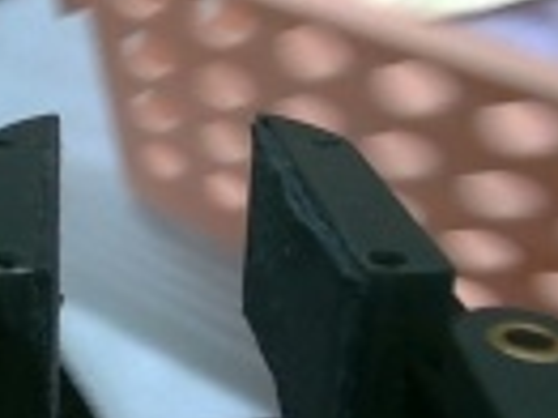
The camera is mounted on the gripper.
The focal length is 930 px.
How far from the point at (91,113) is the point at (125,14)? (Unit: centimetres) Just the number.
Answer: 7.2
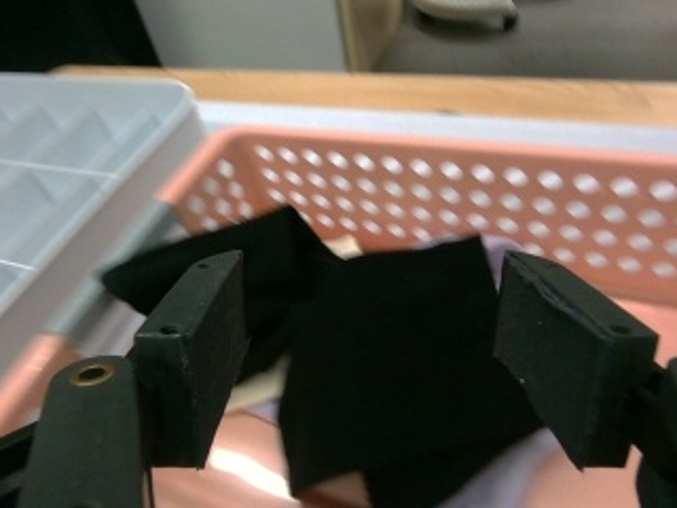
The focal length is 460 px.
How far from the point at (218,483) is the point at (20,60)? (Unit: centimetres) Just the number.
Answer: 143.6
